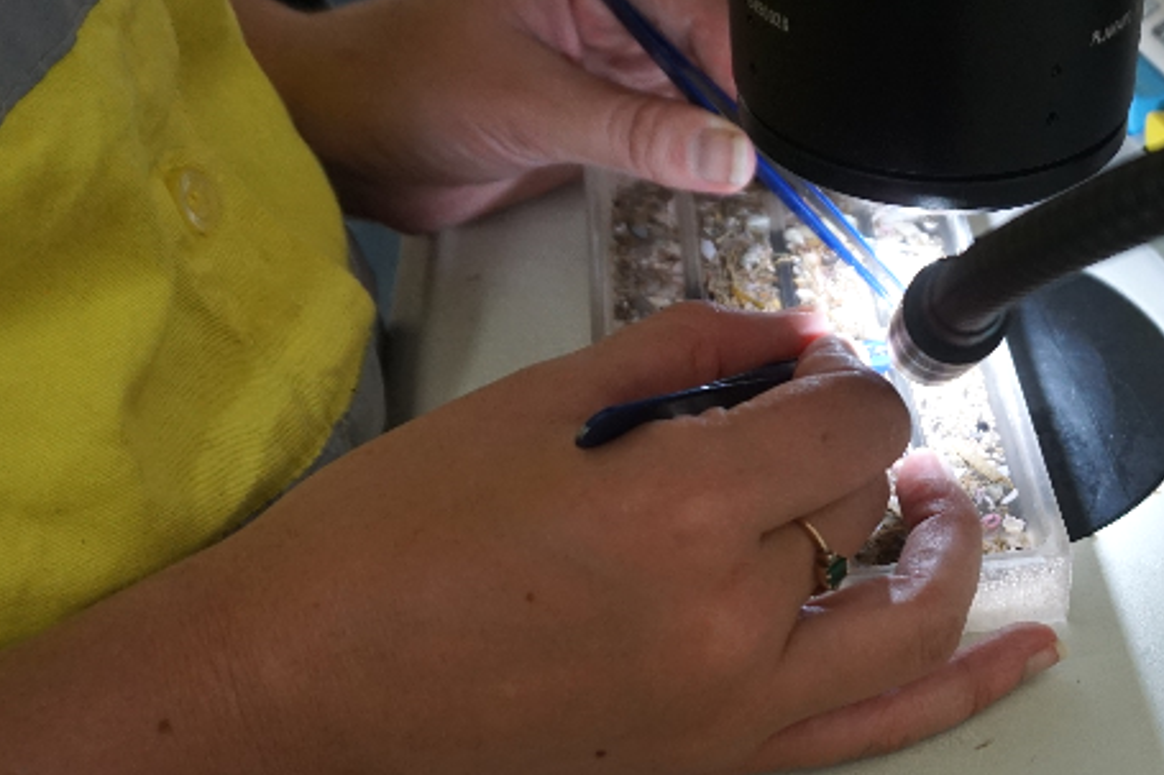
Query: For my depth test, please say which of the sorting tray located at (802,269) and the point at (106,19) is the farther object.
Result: sorting tray located at (802,269)
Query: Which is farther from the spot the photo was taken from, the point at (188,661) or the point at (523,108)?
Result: point at (523,108)
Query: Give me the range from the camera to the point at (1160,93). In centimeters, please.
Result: 41.9
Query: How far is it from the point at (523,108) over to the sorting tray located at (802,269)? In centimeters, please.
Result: 6.6
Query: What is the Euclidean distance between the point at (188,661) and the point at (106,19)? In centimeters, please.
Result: 10.4
